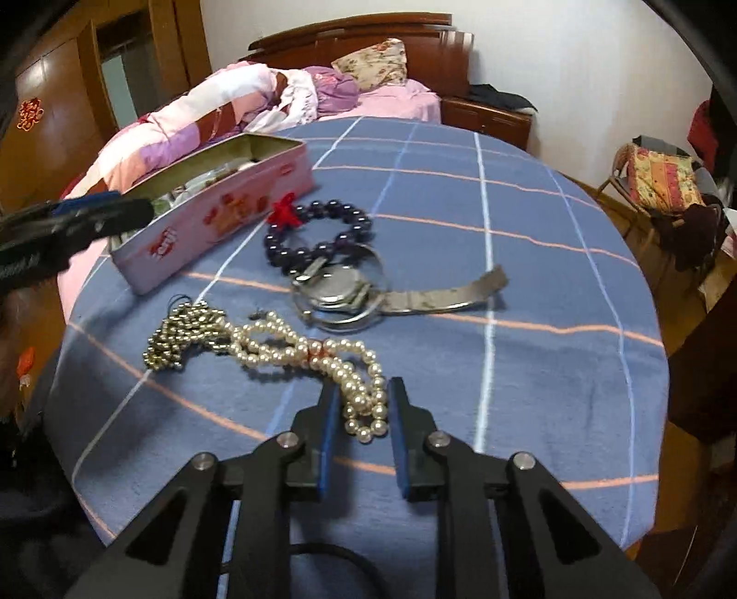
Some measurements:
> Measure the straight-line distance from the point at (177, 132) to the metal watch at (340, 288). [centimetres]
98.6
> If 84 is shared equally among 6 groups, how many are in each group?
Each group gets 14.
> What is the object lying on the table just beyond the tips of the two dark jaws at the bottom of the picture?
A string of cream-coloured pearl beads
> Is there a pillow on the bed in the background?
Yes, there is a patterned pillow on the bed.
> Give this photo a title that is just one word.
Jewelry
